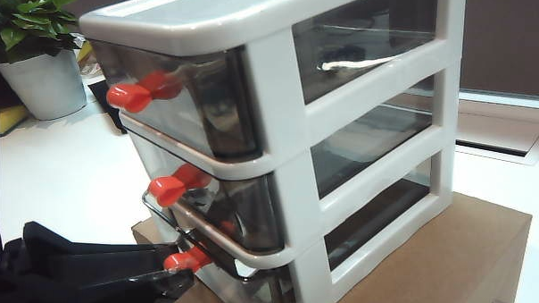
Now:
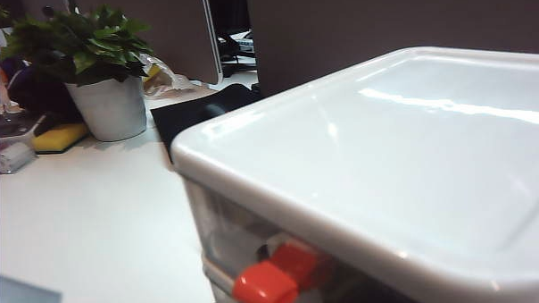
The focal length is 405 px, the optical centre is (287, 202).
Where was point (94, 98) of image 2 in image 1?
[28, 76]
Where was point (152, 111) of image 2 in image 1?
[90, 86]
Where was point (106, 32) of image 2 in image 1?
[31, 6]
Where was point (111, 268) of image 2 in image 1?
[73, 220]
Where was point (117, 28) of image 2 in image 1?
[41, 1]
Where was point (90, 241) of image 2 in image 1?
[48, 203]
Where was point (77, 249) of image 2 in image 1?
[36, 211]
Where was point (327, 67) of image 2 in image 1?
hidden
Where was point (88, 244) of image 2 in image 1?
[47, 205]
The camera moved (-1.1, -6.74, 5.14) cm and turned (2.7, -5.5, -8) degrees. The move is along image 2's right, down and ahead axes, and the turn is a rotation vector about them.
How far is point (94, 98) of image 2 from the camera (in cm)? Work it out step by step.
Same point in image 1: (28, 76)
Lens distortion: small
Without the rotation = (28, 76) rotated by (-2.7, 5.5, 8) degrees = (100, 73)
Parallax in y = 73 - 98 = -25 px
Pixels from centre = 73 - 202 = -129 px
Depth = (focal length * move down - pixels from centre * move ahead) / parallax = (405 * (-6.74) - (-129) * 5.14) / (-25) = (-2729.7 - (-663.06)) / (-25) = -2066.64 / (-25) = 82.7 cm
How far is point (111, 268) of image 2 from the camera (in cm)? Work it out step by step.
Same point in image 1: (73, 220)
Lens distortion: small
Without the rotation = (73, 220) rotated by (-2.7, 5.5, 8) degrees = (118, 212)
Parallax in y = 212 - 268 = -56 px
Pixels from centre = 212 - 202 = 10 px
Depth = (focal length * move down - pixels from centre * move ahead) / parallax = (405 * (-6.74) - 10 * 5.14) / (-56) = (-2729.7 - 51.4) / (-56) = -2781.1 / (-56) = 49.7 cm
